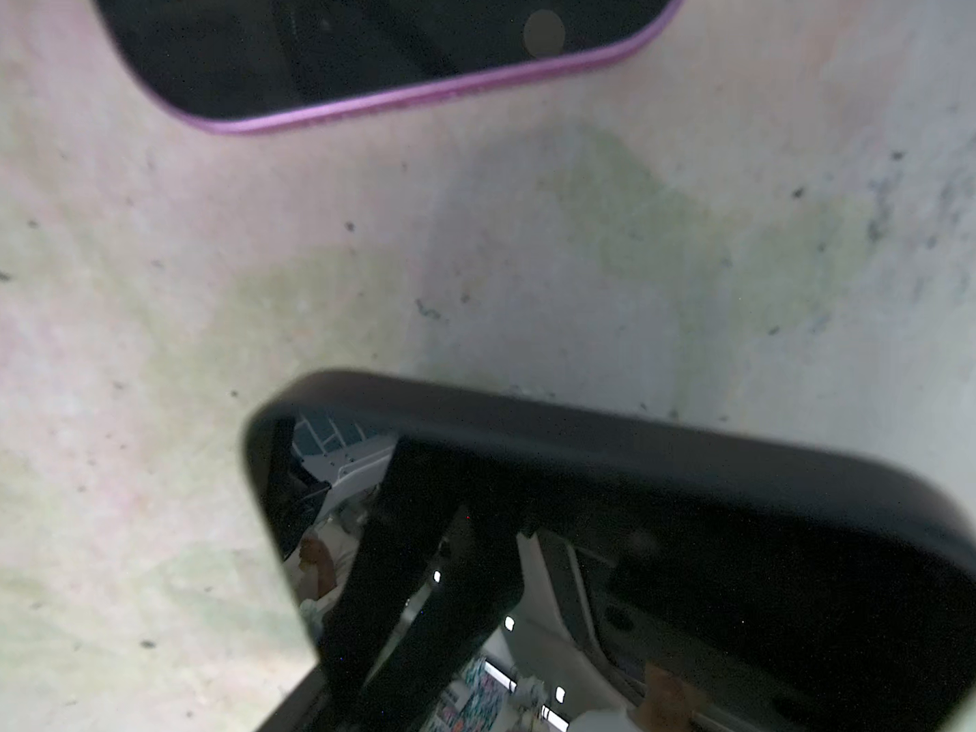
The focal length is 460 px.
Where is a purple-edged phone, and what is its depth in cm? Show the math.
Pixel: (260, 37)
Edge pixels: (114, 40), (649, 40)
Apparent size = 649 - 114 = 535 px
Actual size ≈ 6.4 cm
Depth = focal length * actual size / apparent size = 460 * 6.4 / 535 = 5.5 cm
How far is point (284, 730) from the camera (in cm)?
6.5
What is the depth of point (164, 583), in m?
0.089
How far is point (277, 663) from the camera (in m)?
0.097
